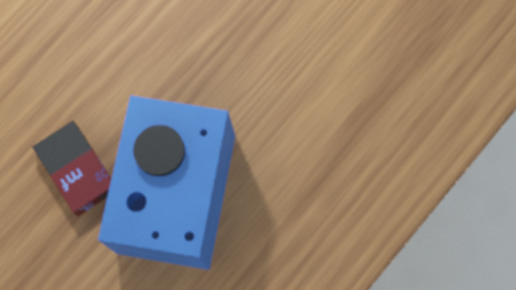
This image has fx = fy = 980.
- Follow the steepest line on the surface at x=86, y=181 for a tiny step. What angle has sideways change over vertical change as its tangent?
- about 90 degrees
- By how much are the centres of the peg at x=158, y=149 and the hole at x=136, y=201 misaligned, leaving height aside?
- about 4 cm
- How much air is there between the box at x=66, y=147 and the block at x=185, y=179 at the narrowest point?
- about 1 cm
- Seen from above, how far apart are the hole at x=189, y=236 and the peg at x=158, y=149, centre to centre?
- about 7 cm
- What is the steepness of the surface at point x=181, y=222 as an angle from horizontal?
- about 0 degrees
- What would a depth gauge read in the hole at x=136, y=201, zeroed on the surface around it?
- about 2 cm
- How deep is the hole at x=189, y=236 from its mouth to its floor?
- about 1 cm
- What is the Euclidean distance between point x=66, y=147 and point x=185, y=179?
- about 13 cm
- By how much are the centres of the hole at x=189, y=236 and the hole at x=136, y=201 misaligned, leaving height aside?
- about 5 cm
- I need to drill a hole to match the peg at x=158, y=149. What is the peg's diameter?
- about 4 cm
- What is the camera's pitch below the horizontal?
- about 75 degrees
